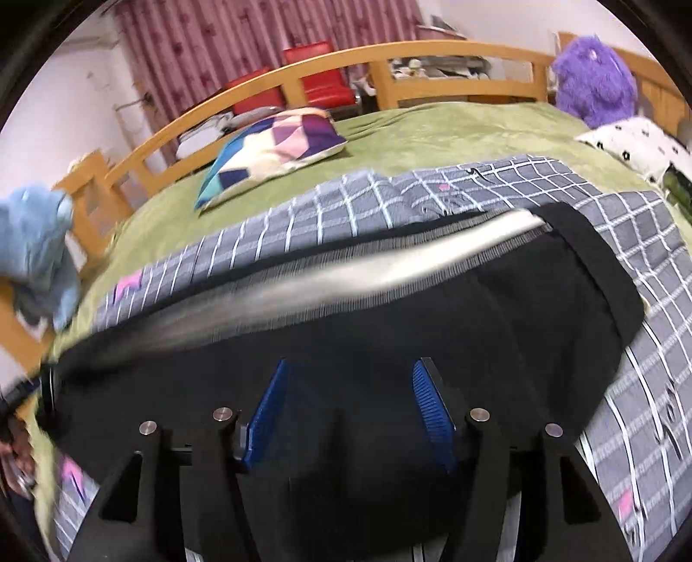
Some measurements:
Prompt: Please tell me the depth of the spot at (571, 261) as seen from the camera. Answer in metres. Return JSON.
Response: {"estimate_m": 0.14}

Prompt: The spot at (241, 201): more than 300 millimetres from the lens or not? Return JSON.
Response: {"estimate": true}

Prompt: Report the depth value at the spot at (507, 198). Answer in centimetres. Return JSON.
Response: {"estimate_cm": 28}

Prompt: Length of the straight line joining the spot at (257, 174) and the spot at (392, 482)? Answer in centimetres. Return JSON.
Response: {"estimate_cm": 56}

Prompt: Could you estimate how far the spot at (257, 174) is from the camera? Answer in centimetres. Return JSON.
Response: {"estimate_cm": 49}

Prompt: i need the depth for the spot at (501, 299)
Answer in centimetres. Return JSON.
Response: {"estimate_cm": 17}

